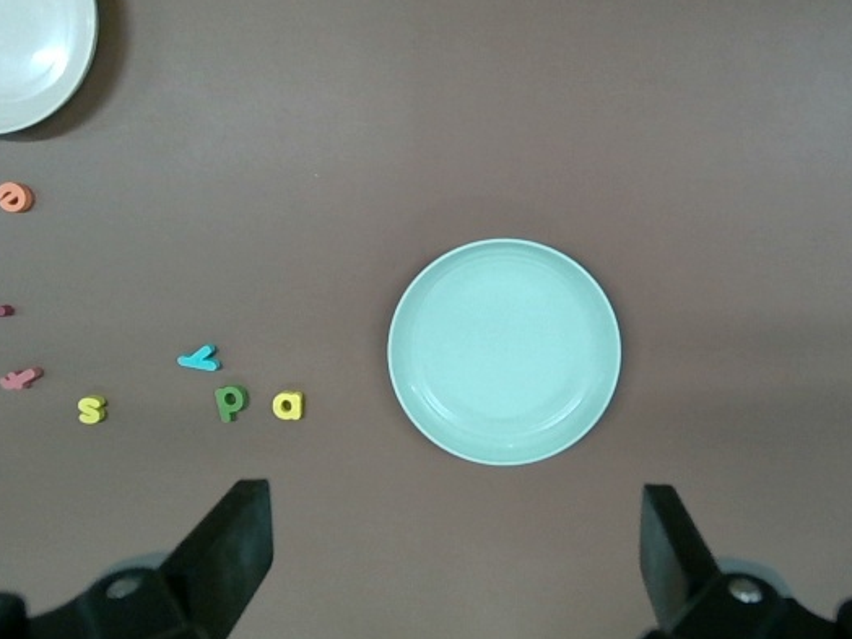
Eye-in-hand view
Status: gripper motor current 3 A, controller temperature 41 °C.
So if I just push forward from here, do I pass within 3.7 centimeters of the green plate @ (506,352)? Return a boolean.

False

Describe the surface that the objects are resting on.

The objects are on a plain, smooth, brownish-grey surface.

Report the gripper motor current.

The gripper motor current is 3 A.

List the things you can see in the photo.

Plates, colorful letters, gripper fingers

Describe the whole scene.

A pale turquoise plate sits right of center, and part of a white plate shows in the top left corner. Several small colorful letters, including a green p and a yellow s, are scattered on the left side. Two dark gripper fingers reach in from the bottom corners.

